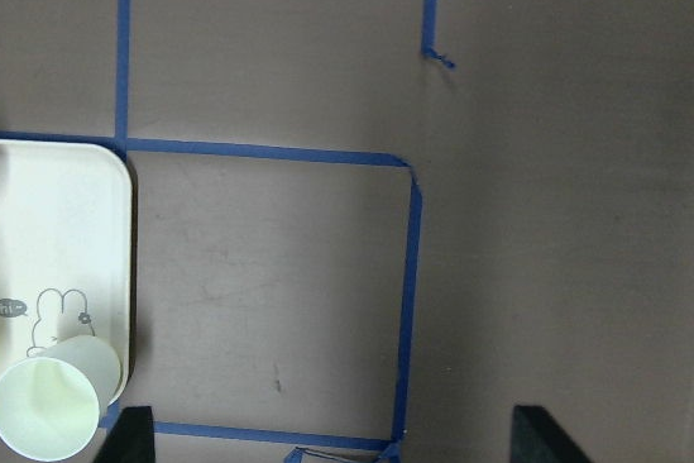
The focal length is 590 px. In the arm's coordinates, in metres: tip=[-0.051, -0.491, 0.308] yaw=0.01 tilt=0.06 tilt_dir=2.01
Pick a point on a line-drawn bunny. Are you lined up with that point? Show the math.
Line-drawn bunny: at (63, 315)
Spot straight below the gripper: (321, 255)
Gap right in the image ≈ -0.215 m
Gap up in the image ≈ -0.046 m
Image right, in the arm's axes = (cos(yaw), sin(yaw)) = (cos(0.01), sin(0.01)) = (1.000, 0.010)
Image up, in the arm's axes = (-sin(yaw), cos(yaw)) = (-0.010, 1.000)
Move = gap right × image right + gap up × image up = -0.215 × (1.000, 0.010) + (-0.046) × (-0.010, 1.000) = (-0.215, -0.048) m
New position = tip + move = (-0.051, -0.491) + (-0.215, -0.048) = (-0.266, -0.539) m
Length of the move = √((-0.215)² + (-0.048)²) = 0.220 m
Lined up (within 0.02 m)? 0.220 ≥ 0.02, so no
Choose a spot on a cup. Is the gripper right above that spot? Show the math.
Cup: at (52, 397)
Spot straight below the gripper: (321, 255)
Gap right in the image ≈ -0.222 m
Gap up in the image ≈ -0.110 m
Image right, in the arm's axes = (cos(yaw), sin(yaw)) = (cos(0.01), sin(0.01)) = (1.000, 0.010)
Image up, in the arm's axes = (-sin(yaw), cos(yaw)) = (-0.010, 1.000)
Move = gap right × image right + gap up × image up = -0.222 × (1.000, 0.010) + (-0.110) × (-0.010, 1.000) = (-0.221, -0.112) m
New position = tip + move = (-0.051, -0.491) + (-0.221, -0.112) = (-0.272, -0.603) m
Length of the move = √((-0.221)² + (-0.112)²) = 0.248 m
Lined up (within 0.02 m)? 0.248 ≥ 0.02, so no
